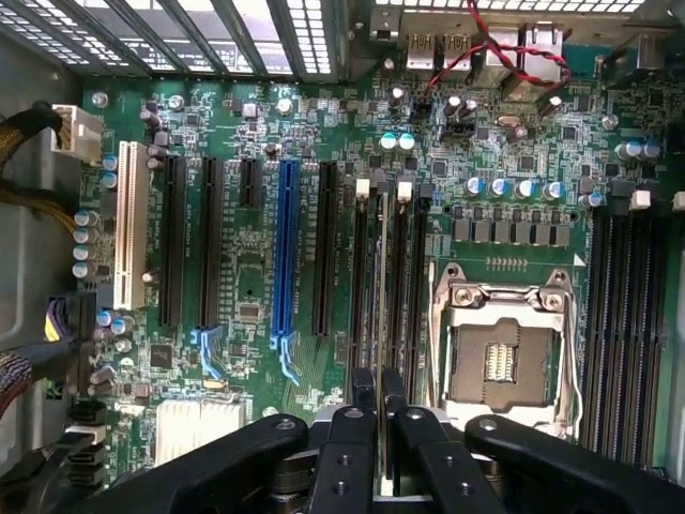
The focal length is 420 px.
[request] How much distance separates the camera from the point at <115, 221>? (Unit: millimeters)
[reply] 224 mm
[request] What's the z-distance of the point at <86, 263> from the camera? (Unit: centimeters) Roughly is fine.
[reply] 22 cm
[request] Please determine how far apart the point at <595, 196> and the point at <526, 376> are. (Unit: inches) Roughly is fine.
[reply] 4 in
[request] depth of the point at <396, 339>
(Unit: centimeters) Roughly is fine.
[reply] 22 cm
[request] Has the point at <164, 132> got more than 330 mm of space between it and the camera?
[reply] no
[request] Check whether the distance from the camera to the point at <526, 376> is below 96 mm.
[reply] no
